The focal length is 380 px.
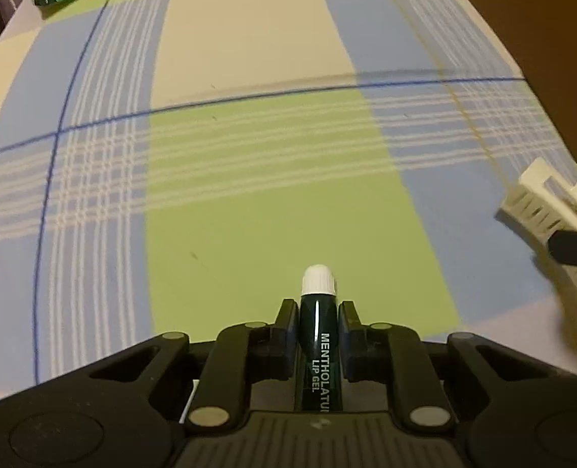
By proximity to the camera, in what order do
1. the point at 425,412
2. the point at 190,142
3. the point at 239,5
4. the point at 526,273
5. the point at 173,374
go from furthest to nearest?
the point at 239,5, the point at 190,142, the point at 526,273, the point at 173,374, the point at 425,412

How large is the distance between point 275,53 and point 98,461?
0.896 ft

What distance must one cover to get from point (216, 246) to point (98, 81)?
0.174 metres

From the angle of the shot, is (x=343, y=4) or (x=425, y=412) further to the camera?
(x=343, y=4)

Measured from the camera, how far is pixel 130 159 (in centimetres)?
21.7

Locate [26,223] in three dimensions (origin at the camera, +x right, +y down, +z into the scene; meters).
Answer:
(-0.167, -0.004, 0.197)

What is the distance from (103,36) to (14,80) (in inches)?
3.74

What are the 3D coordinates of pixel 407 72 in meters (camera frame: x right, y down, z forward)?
(0.087, -0.120, 0.253)

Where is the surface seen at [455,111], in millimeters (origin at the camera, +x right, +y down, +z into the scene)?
(117, -87, 238)

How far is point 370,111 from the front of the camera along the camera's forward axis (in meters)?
0.235

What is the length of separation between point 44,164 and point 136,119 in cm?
7.3

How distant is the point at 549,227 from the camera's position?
0.541 feet

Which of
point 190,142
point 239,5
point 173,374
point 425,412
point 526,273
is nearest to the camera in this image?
point 425,412

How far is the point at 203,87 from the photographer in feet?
0.796

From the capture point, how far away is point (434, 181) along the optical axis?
211 millimetres

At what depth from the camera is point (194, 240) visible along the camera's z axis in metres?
0.194

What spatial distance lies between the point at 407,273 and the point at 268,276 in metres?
0.070

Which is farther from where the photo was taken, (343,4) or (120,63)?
(343,4)

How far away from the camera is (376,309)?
0.580 ft

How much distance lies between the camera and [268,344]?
10.4 centimetres

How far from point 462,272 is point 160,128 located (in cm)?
20.1

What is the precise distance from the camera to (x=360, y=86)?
24.5 cm

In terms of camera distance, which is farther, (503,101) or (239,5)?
(239,5)
